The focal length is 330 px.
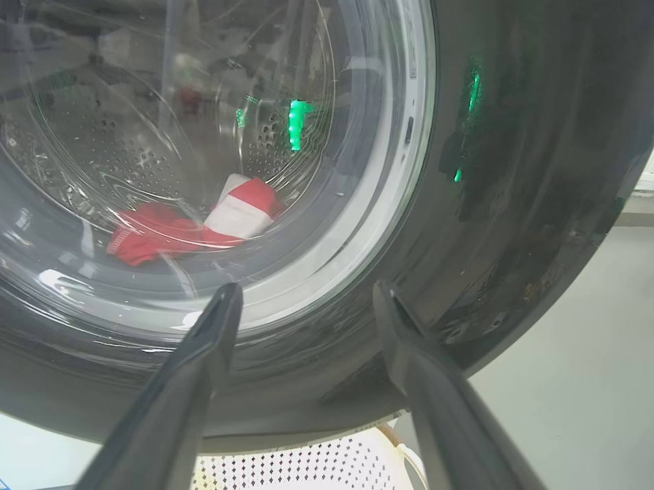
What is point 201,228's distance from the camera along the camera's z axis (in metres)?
0.337

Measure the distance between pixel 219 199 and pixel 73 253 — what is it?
0.464ft

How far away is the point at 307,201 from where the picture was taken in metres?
0.324

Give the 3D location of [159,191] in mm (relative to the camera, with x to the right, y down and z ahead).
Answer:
(-170, -54, 327)

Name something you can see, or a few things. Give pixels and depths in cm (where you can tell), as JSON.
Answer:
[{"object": "clothes", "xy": [178, 230], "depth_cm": 32.6}, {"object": "drum", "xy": [143, 160]}]

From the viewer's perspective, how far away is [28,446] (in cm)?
32.0

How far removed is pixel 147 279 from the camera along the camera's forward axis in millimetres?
293

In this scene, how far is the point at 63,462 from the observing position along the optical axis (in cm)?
34.8

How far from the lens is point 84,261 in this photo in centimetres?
27.2

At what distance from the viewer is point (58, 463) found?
0.347 meters

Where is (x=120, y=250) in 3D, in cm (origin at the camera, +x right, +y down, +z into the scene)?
(-19.1, 0.5, 29.3)

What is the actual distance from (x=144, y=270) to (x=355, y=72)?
0.249 meters

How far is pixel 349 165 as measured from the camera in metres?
0.286

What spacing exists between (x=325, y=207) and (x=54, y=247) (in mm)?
235
